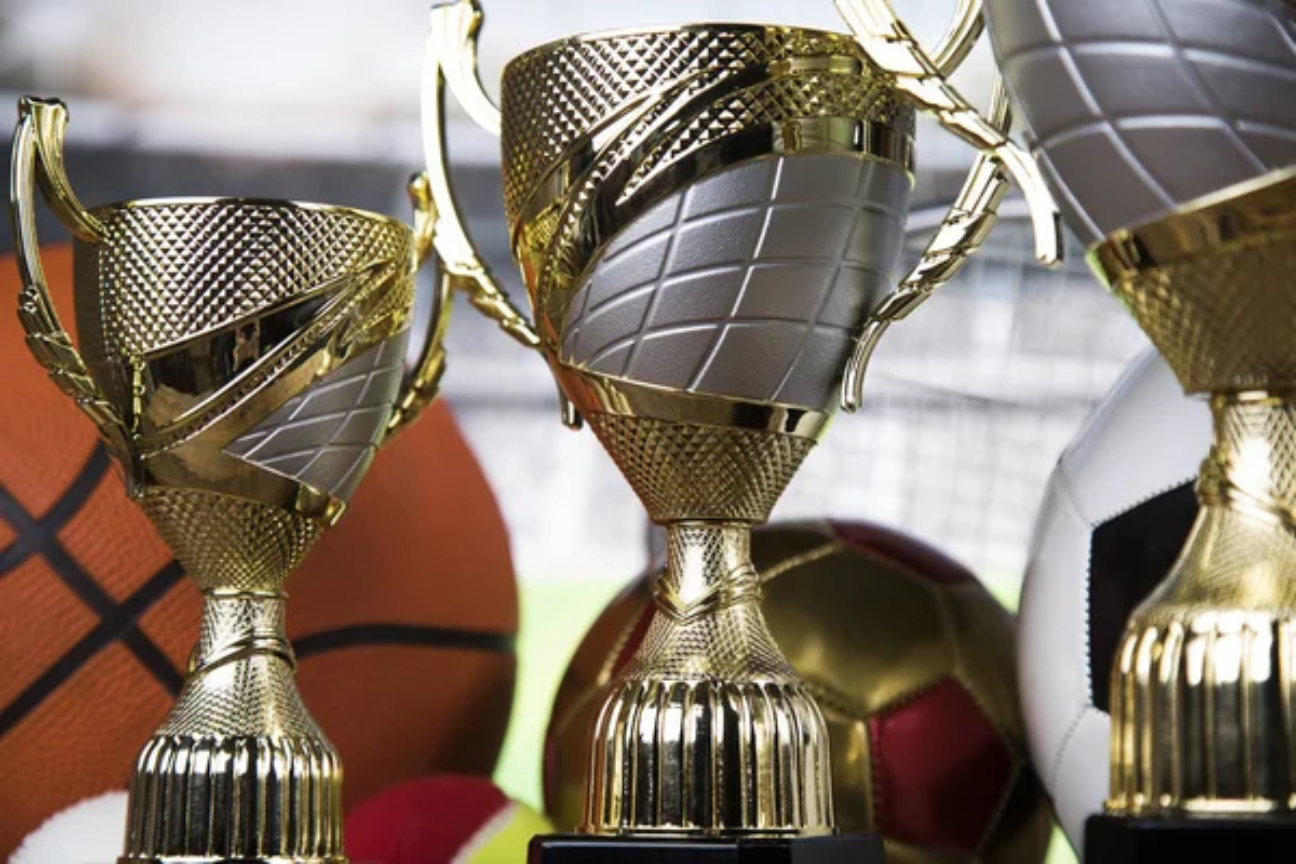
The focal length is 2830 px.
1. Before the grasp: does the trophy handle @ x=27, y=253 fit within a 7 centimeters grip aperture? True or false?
true
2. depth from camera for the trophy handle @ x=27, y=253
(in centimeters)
I'd estimate 101.2 centimeters.
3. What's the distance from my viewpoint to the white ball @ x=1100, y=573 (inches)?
It's roughly 39.8 inches from the lens.
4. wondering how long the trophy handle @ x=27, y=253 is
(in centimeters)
I make the trophy handle @ x=27, y=253 about 13.1 centimeters.
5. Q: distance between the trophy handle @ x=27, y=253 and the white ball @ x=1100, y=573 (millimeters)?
About 400 millimeters apart.
